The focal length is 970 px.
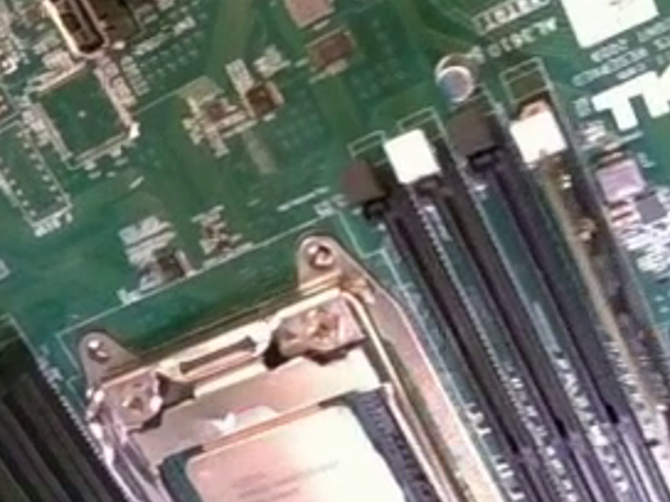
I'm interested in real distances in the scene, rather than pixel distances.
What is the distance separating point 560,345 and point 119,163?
3.70 inches

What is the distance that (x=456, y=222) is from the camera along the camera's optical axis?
0.181 meters

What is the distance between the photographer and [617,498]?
0.656 feet

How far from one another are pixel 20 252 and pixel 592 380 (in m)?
0.121

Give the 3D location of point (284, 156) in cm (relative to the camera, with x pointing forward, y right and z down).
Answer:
(18.7, -1.0, -1.8)

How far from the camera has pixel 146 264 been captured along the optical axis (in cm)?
20.2

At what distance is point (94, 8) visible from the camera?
0.170 m

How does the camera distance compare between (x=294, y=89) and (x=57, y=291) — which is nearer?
(x=294, y=89)

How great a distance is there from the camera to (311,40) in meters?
0.178

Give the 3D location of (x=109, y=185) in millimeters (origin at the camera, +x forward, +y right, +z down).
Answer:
(197, -46, -13)

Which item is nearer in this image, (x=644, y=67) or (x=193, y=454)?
(x=644, y=67)

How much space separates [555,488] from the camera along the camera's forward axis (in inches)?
7.95

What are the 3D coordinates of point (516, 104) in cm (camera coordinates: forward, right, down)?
(17.6, 3.2, -2.6)

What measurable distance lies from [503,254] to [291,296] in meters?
0.043

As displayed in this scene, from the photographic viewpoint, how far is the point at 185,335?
20.7cm

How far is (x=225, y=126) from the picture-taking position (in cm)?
18.7

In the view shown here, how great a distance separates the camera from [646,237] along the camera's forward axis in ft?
0.596

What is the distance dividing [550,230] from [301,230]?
48 millimetres

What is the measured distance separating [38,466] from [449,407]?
3.83 inches

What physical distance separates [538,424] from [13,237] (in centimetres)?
11.7

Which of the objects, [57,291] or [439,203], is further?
[57,291]
